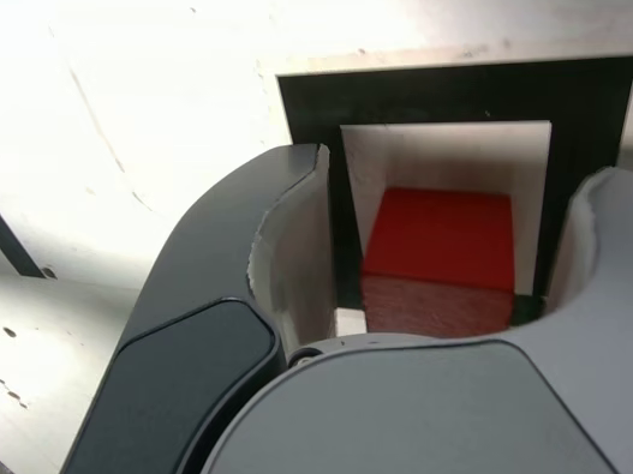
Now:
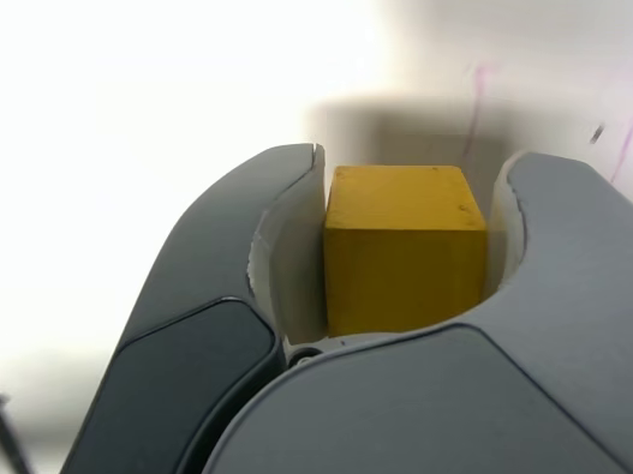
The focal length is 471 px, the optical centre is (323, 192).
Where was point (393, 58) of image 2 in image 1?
out of view
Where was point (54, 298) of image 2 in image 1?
out of view
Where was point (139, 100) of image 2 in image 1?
out of view
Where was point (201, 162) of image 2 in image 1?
out of view
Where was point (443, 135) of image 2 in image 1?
out of view
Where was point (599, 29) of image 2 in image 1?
out of view
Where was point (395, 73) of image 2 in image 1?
out of view
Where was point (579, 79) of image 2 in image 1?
out of view
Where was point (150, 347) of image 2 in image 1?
on the gripper
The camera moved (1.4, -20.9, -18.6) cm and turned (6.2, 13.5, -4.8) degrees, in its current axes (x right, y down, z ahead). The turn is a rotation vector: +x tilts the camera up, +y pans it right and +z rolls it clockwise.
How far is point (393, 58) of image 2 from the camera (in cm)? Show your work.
Match in image 1: out of view, so can't triangulate
Estimated depth: about 18.2 cm
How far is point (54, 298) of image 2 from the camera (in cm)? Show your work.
Match in image 1: out of view, so can't triangulate
Estimated depth: about 27.4 cm
